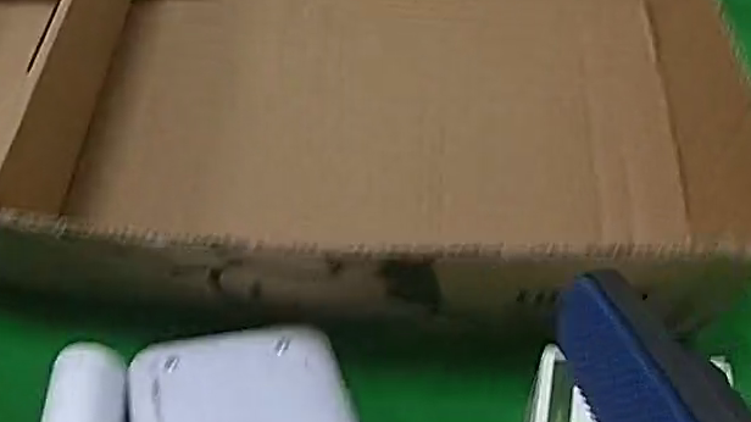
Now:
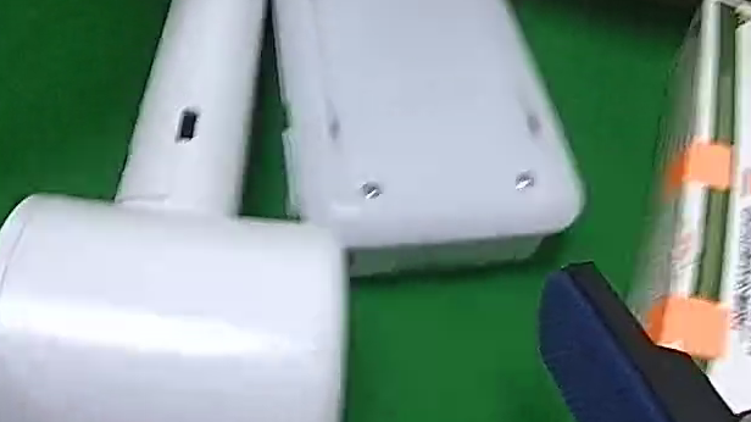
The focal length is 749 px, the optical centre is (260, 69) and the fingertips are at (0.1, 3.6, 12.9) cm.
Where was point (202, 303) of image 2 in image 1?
out of view
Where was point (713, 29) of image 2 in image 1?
[546, 396]
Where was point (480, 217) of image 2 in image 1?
out of view
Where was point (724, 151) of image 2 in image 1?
out of view
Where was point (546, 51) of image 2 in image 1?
out of view
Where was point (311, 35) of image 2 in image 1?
out of view
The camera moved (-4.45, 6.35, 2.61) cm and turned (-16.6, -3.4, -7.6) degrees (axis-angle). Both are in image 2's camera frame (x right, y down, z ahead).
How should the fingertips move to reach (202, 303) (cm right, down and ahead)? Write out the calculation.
Same point in image 1: out of view, so can't triangulate
Depth ~ 12.6 cm
Right of the camera ~ -1.0 cm
Down from the camera ~ 4.1 cm
Offset = (right, down, depth) - fingertips = (-1.0, 4.1, 12.6) - (0.1, 3.6, 12.9) = (-1.1, 0.5, -0.3) cm
Between the fingers? yes
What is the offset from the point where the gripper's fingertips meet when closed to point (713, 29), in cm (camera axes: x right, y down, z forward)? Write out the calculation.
Same point in image 1: (546, 396)
Lens distortion: too large to triangulate
Depth ~ 19.1 cm
Right of the camera ~ 13.3 cm
Down from the camera ~ -1.2 cm
Offset = (right, down, depth) - fingertips = (13.3, -1.2, 19.1) - (0.1, 3.6, 12.9) = (13.2, -4.8, 6.2) cm
Between the fingers? no
